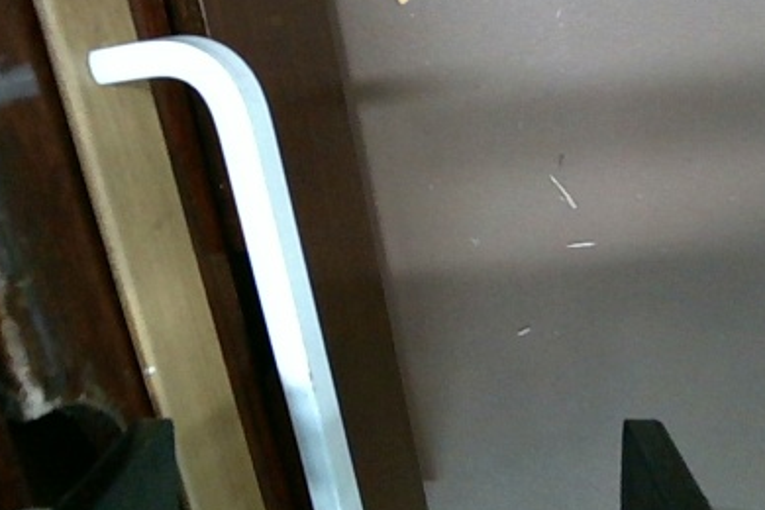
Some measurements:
From the fingertips, the distance to the white handle comes to 3.5 inches.
